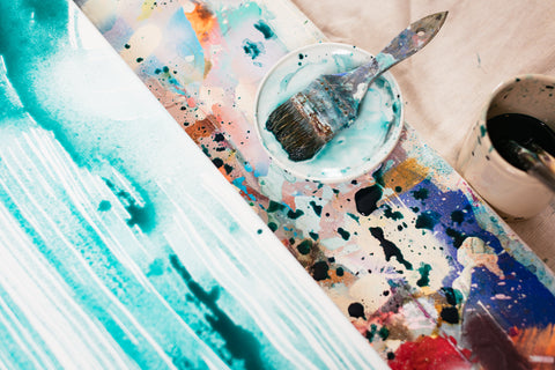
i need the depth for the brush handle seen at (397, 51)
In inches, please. 18.0
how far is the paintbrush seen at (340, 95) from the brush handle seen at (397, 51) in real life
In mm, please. 63
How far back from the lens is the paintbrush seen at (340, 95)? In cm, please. 47.1
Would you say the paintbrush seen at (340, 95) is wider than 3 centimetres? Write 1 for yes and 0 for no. 1
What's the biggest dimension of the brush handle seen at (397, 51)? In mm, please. 108
